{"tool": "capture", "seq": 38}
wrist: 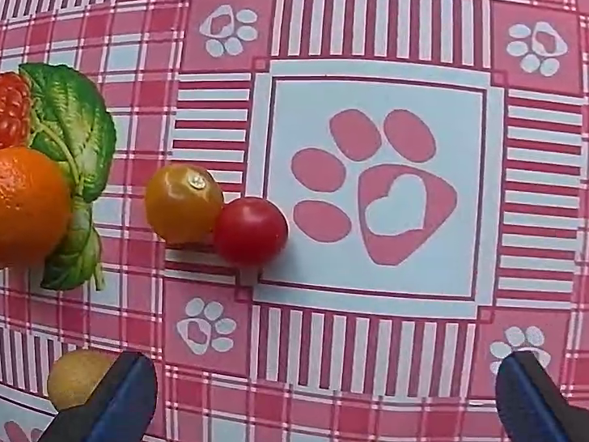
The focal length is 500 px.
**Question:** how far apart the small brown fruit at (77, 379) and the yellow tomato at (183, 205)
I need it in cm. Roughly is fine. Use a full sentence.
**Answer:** The distance from the small brown fruit at (77, 379) to the yellow tomato at (183, 205) is 7 cm.

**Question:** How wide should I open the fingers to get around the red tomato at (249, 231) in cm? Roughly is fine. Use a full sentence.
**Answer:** The real width of the red tomato at (249, 231) is roughly 2 cm.

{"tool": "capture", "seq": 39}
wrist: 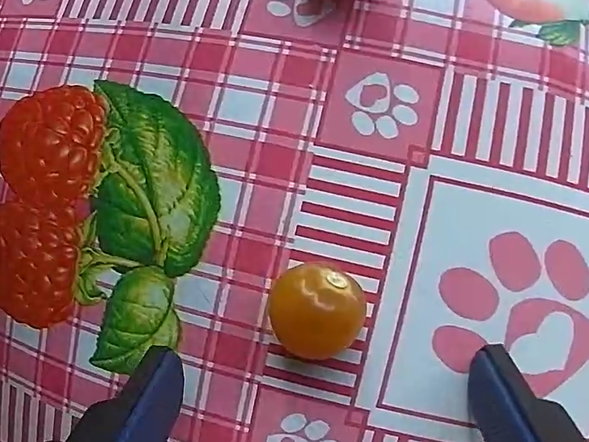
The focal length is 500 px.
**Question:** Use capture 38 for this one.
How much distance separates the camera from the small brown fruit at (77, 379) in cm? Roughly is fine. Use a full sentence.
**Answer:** From where the picture was taken, the small brown fruit at (77, 379) is about 14 cm away.

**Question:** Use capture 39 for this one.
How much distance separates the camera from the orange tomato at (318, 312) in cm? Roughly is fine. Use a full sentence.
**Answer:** The orange tomato at (318, 312) is at a depth of 11 cm.

